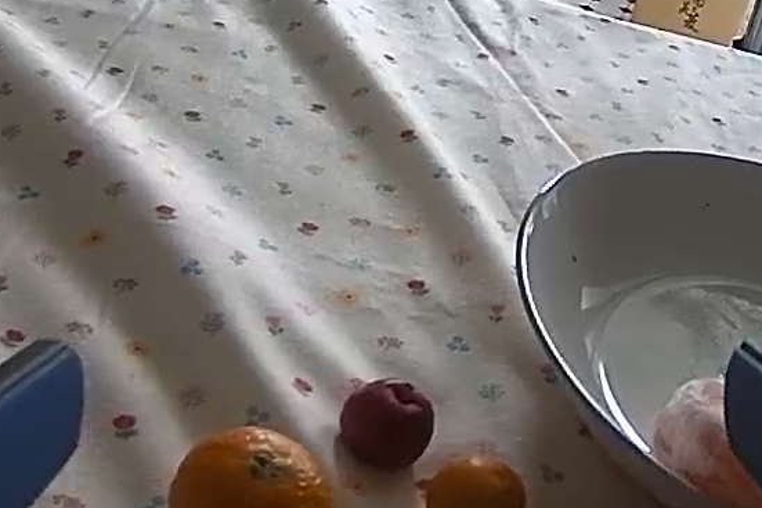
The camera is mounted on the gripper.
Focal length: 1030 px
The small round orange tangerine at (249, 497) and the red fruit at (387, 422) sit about 2.3 inches from each other.
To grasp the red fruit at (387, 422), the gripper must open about 1.0 inches.
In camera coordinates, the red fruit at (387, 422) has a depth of 10.4 inches.
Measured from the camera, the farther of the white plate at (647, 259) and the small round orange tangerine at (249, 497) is the white plate.
